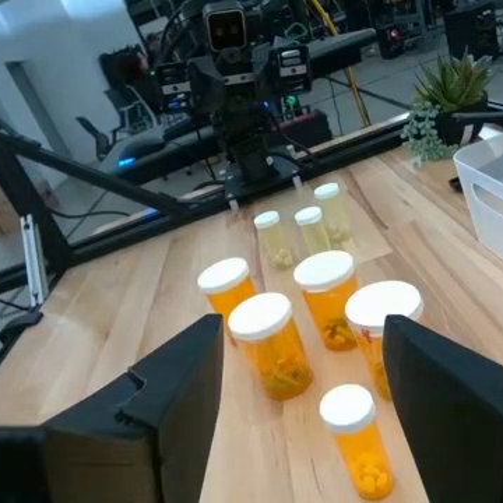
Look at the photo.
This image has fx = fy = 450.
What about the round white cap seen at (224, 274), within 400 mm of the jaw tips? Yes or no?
yes
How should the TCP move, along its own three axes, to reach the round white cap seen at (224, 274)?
left 49 mm, down 95 mm and forward 258 mm
